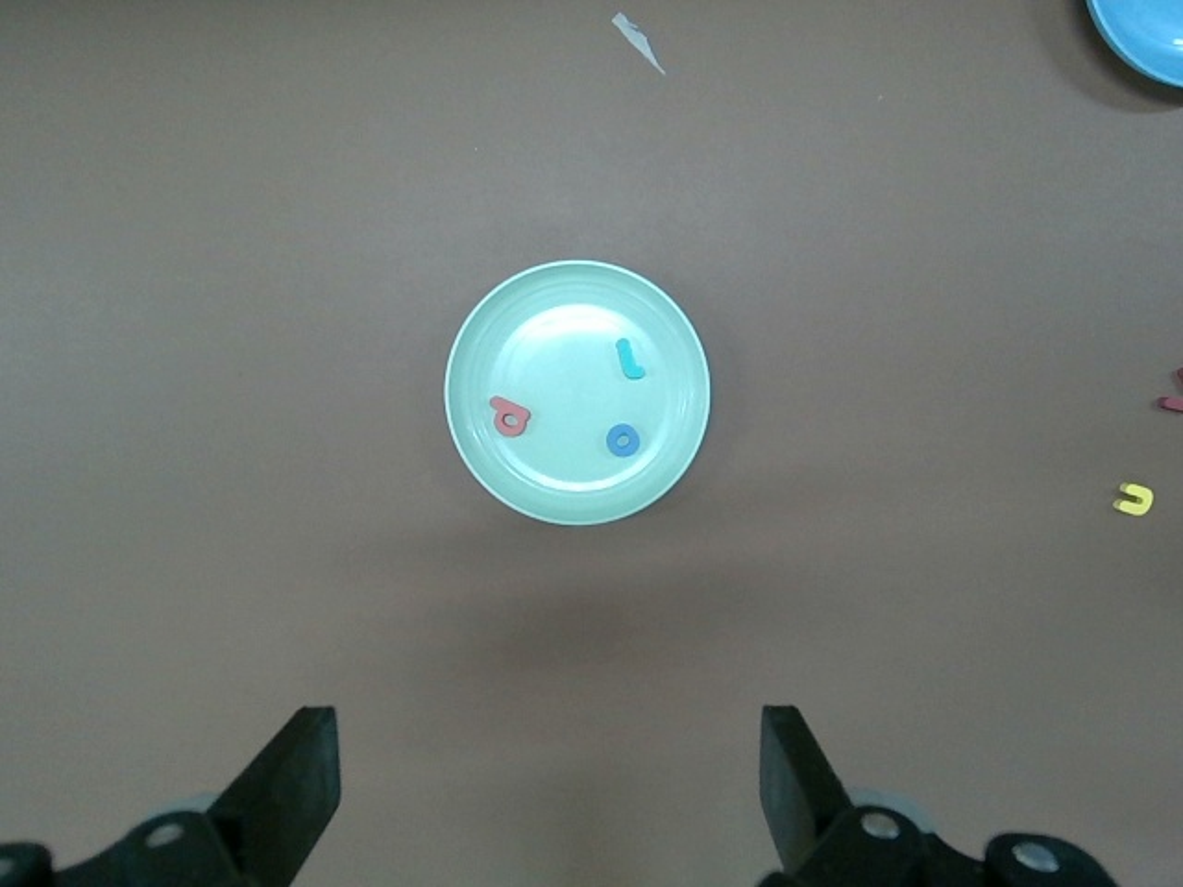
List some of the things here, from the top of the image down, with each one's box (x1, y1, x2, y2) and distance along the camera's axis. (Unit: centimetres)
mint green plate: [445, 261, 710, 525], 55.2 cm
red letter: [490, 395, 531, 438], 55.2 cm
blue letter o: [606, 423, 640, 456], 55.6 cm

